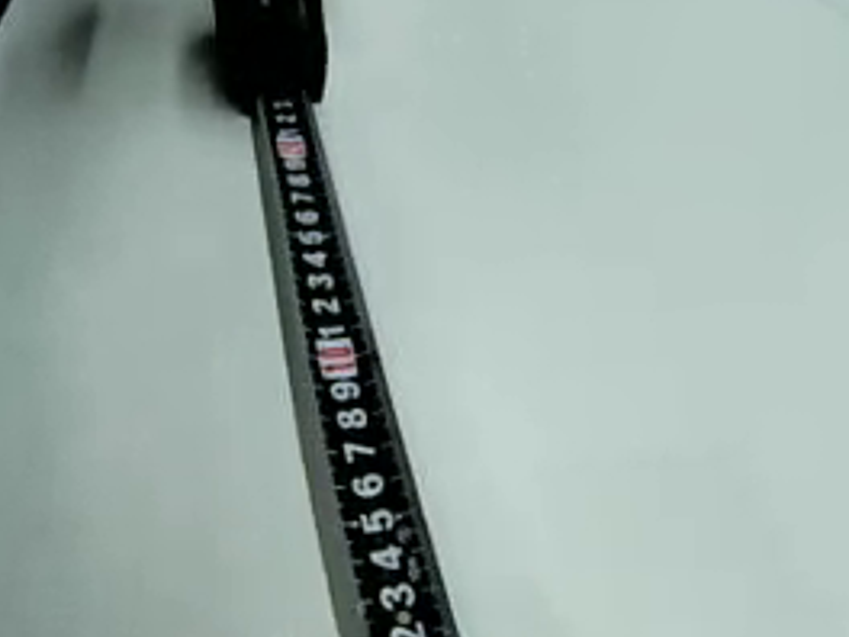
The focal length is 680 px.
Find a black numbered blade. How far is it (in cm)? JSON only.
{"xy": [400, 628], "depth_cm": 15.2}
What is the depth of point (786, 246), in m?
0.234
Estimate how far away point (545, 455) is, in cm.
18.8
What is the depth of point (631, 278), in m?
0.223
